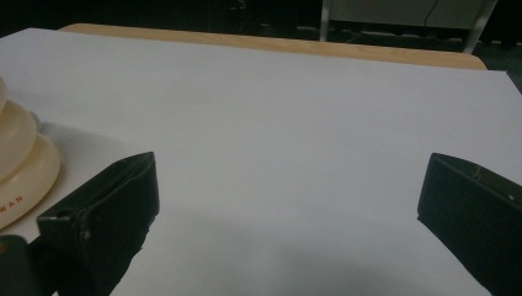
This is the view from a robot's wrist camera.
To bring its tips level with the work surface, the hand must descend 78 millimeters.
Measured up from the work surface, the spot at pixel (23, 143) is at 48 millimeters.
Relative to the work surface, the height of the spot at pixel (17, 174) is 34 millimeters.
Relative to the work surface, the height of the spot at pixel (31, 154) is 37 millimeters.
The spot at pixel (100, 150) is 0 millimeters above the work surface.
